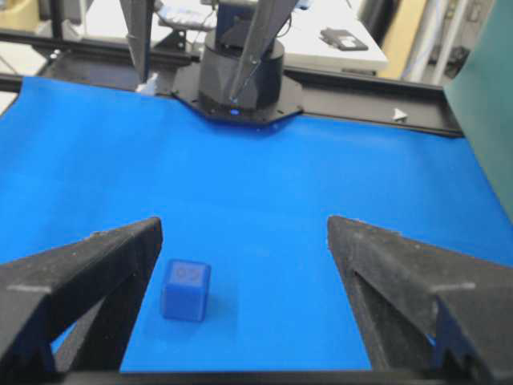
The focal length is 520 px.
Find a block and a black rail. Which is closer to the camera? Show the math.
Block: pixel (185, 289), depth ≈ 44.1 cm
Black rail: pixel (361, 87), depth ≈ 91.8 cm
Compare the depths: 44.1 < 91.8
Answer: block
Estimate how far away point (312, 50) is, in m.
1.158
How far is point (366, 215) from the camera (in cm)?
62.8
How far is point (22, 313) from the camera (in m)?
0.080
